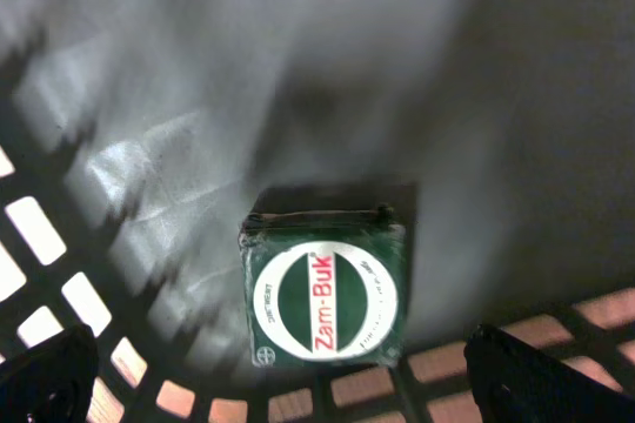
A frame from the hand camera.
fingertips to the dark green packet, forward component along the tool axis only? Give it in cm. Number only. 4.9
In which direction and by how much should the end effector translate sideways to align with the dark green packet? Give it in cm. right 1.8
